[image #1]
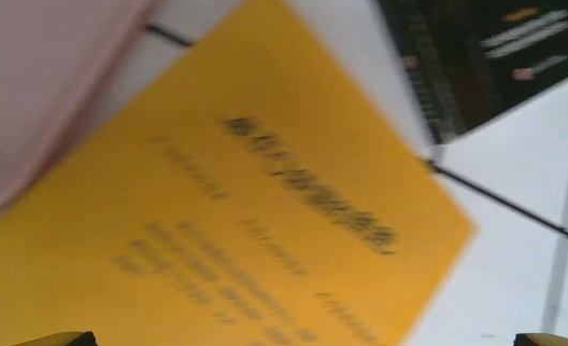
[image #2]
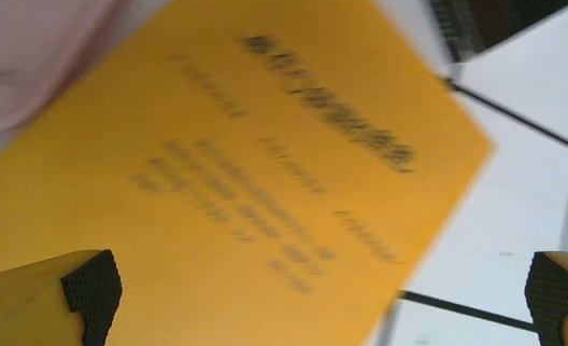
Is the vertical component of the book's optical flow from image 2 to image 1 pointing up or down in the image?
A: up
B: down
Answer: B
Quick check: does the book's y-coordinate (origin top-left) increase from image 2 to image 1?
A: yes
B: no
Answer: A
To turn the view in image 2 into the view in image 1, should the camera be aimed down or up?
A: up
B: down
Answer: A
